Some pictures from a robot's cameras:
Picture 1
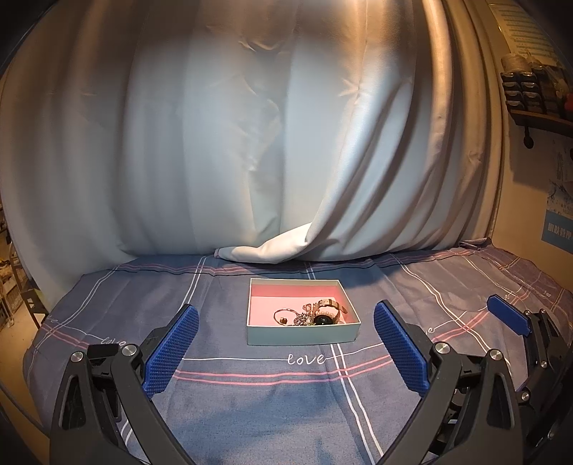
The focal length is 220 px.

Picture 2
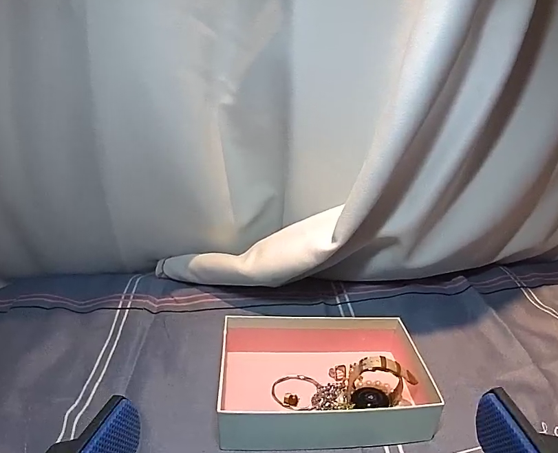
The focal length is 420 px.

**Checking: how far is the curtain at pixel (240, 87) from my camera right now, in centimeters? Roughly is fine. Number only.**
52

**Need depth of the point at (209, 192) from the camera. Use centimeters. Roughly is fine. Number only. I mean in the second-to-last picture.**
51

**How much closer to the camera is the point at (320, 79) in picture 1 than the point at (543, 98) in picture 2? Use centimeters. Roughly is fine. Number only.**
9

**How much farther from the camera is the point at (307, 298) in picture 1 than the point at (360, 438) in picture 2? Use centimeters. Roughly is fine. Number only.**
16

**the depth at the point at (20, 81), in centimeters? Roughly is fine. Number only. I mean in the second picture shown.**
41

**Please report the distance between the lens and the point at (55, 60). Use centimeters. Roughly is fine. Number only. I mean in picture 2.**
41

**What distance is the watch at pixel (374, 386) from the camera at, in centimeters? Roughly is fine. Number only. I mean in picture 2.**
41

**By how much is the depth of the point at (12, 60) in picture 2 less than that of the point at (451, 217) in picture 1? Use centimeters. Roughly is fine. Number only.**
28

